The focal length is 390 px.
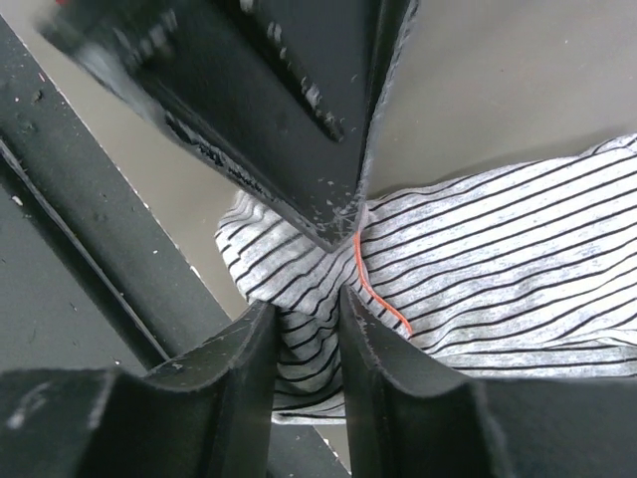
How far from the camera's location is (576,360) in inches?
5.95

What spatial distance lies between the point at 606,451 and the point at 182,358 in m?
0.073

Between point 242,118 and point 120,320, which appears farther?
point 120,320

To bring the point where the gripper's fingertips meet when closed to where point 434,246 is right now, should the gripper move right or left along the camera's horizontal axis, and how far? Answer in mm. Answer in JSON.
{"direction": "right", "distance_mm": 50}

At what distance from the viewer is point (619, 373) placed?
0.151 metres

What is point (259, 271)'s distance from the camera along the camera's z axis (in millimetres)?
123

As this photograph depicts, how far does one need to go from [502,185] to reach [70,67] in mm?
182

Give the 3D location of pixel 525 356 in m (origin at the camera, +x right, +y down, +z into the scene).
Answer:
(0.079, 0.044, 0.149)

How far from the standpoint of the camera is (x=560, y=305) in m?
0.150

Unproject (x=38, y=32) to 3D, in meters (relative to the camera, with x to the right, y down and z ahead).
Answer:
(-0.114, -0.085, 0.156)

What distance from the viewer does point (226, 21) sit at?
6.5cm

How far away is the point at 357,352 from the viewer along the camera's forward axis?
0.285 ft

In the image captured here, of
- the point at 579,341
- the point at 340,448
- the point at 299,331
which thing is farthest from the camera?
the point at 340,448

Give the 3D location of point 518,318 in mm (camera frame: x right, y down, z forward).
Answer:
(77, 29, 149)

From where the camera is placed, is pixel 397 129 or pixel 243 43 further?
pixel 397 129

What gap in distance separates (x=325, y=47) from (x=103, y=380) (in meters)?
0.072

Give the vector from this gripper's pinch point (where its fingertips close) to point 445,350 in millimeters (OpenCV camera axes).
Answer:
(53, 21, 1)

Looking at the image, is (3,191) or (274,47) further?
(3,191)

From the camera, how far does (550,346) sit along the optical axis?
0.494 feet

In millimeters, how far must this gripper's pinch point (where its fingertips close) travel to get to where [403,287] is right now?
37

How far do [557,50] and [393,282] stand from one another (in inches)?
4.91

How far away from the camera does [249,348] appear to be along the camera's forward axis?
0.288ft

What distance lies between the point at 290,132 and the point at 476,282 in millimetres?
103

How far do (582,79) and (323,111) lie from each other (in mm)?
146

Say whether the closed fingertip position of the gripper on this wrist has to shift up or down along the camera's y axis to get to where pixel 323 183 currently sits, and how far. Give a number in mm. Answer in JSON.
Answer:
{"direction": "up", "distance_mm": 35}

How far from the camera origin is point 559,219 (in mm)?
155

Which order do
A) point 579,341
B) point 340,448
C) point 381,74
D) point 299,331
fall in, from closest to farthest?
point 381,74 → point 299,331 → point 579,341 → point 340,448
